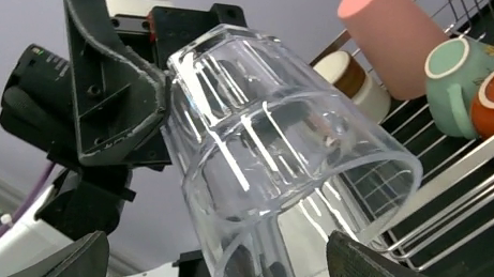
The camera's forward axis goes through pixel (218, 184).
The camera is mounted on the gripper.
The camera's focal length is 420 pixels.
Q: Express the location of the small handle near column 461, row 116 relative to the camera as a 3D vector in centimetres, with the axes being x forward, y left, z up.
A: 36.1, -21.0, 5.9
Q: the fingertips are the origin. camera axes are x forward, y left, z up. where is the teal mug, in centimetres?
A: 21.9, -21.6, 12.5
